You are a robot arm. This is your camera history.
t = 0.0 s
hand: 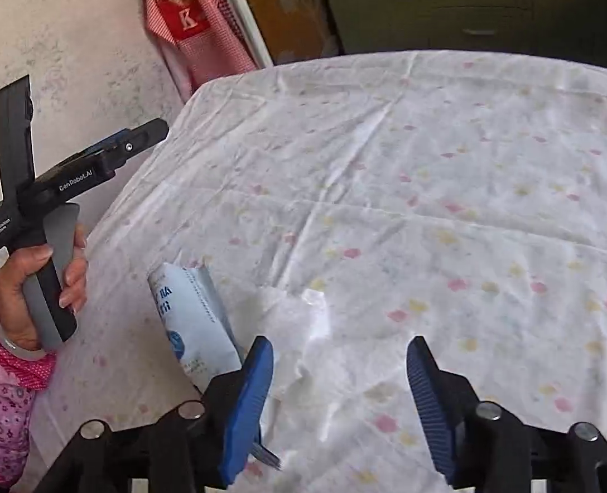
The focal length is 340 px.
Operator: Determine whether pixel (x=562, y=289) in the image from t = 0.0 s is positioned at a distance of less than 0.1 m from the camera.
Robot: Nope
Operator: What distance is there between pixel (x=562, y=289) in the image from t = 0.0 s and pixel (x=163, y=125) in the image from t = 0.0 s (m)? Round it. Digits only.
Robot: 0.30
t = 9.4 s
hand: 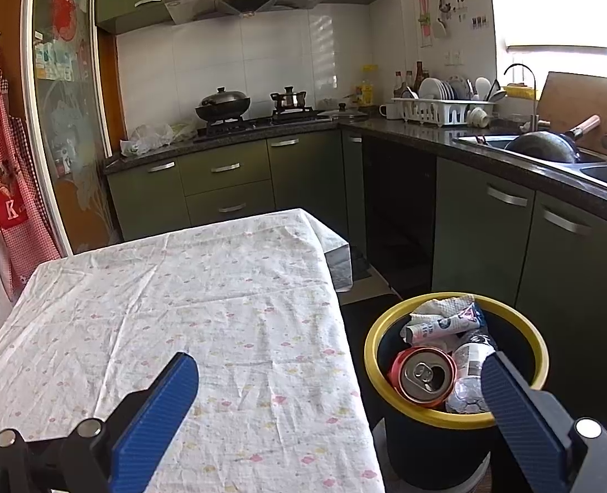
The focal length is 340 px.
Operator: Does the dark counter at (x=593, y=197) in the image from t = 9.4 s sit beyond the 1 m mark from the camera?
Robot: Nope
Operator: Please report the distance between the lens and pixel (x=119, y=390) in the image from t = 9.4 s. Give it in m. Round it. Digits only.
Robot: 0.31
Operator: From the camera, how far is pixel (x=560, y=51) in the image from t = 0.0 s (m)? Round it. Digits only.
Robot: 0.96
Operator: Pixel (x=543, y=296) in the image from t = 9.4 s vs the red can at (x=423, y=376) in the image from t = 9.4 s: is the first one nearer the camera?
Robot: Nope
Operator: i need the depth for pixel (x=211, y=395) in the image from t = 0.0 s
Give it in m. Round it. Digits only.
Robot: 0.09
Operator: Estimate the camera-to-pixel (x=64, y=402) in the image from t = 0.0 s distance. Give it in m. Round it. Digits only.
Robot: 0.23
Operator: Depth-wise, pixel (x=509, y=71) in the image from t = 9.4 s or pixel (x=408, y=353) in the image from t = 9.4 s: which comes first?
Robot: pixel (x=408, y=353) in the image from t = 9.4 s
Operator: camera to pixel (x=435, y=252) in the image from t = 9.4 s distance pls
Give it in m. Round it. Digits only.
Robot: 1.11
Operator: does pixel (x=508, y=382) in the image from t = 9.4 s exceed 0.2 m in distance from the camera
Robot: Nope
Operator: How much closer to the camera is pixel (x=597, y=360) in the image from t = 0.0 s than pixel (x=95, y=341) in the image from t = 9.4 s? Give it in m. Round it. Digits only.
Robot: 0.28
